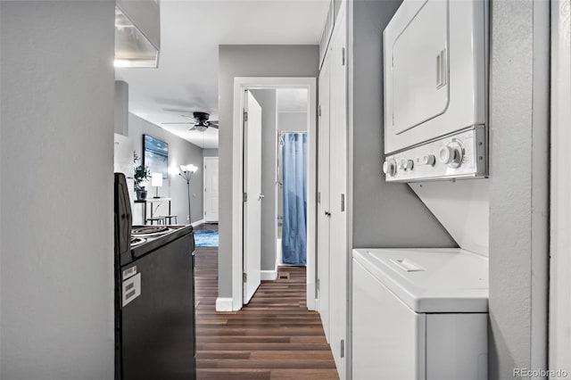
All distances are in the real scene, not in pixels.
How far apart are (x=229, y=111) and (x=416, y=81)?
7.14 ft

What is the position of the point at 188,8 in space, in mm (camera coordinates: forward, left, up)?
(2520, 703, 1318)

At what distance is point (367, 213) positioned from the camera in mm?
1529

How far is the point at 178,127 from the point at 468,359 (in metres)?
7.73

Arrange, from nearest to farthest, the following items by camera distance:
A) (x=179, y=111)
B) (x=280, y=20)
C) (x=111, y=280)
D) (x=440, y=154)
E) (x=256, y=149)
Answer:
1. (x=111, y=280)
2. (x=440, y=154)
3. (x=280, y=20)
4. (x=256, y=149)
5. (x=179, y=111)

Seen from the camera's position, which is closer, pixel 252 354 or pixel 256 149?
pixel 252 354

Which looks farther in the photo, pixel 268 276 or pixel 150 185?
pixel 150 185

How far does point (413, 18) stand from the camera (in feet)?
3.96

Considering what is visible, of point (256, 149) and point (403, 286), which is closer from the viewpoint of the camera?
point (403, 286)

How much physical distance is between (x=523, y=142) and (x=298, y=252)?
4.50 m

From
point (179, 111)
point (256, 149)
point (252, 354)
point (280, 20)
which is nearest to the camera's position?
point (252, 354)

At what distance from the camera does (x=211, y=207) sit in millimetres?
11070

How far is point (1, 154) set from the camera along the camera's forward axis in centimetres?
53

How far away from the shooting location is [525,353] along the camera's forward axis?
68cm

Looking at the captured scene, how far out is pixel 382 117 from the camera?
5.09 ft

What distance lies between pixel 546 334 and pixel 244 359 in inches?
75.7

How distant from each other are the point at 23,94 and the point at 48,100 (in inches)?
1.8

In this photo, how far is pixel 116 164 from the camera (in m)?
4.39

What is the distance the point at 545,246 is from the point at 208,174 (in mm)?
10919

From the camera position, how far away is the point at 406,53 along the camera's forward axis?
4.15 feet

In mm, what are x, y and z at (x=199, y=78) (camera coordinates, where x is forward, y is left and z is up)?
(4273, 1060, 1367)

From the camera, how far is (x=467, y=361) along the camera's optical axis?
0.84 m

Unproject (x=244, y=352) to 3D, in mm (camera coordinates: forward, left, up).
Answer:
(2314, 271, -1086)
